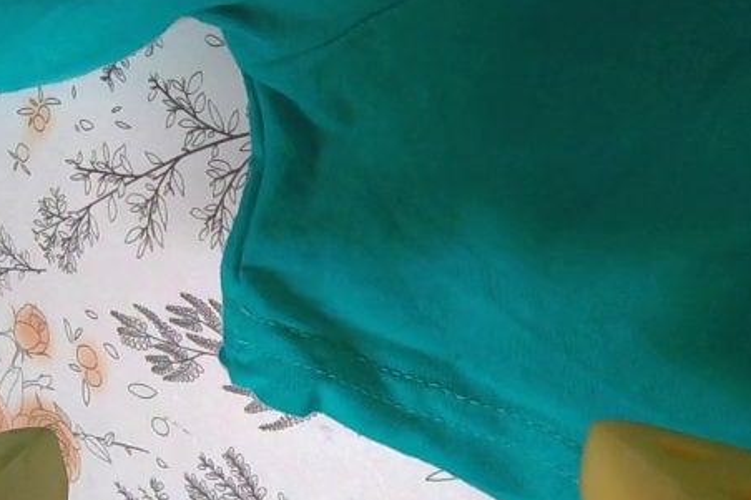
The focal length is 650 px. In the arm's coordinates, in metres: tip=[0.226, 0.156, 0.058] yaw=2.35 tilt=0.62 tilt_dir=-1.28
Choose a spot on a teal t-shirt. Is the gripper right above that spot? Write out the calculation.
Teal t-shirt: at (537, 40)
Spot straight below the gripper: (437, 354)
Error right in the picture ≈ 0.017 m
Error up in the picture ≈ 0.060 m
Picture right, in the arm's axes = (cos(yaw), sin(yaw)) = (cos(2.35), sin(2.35)) = (-0.703, 0.711)
Picture up, in the arm's axes = (-sin(yaw), cos(yaw)) = (-0.711, -0.703)
Move = error right × picture right + error up × picture up = 0.017 × (-0.703, 0.711) + 0.060 × (-0.711, -0.703) = (-0.055, -0.030) m
New position = tip + move = (0.226, 0.156) + (-0.055, -0.030) = (0.171, 0.126) m
Distance to move = √((-0.055)² + (-0.030)²) = 0.063 m
Lined up (within 0.02 m)? 0.063 ≥ 0.02, so no
